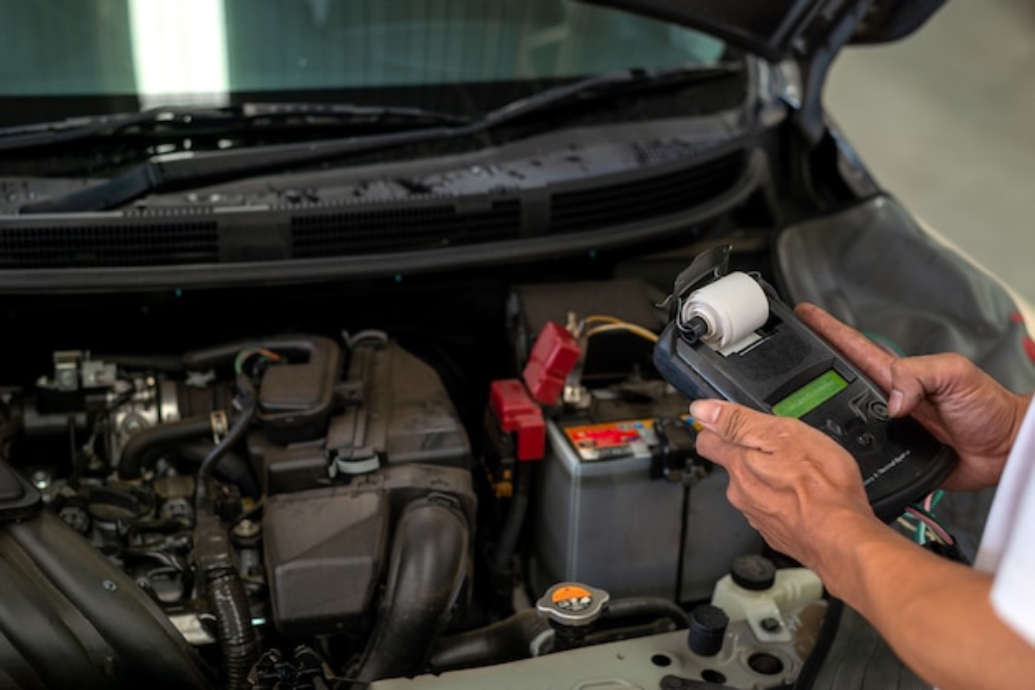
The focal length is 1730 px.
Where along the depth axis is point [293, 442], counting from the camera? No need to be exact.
1.4 m
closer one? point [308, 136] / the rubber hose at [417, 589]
the rubber hose at [417, 589]
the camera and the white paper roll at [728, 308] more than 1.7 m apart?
no
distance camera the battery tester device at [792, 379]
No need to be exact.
1.2 m
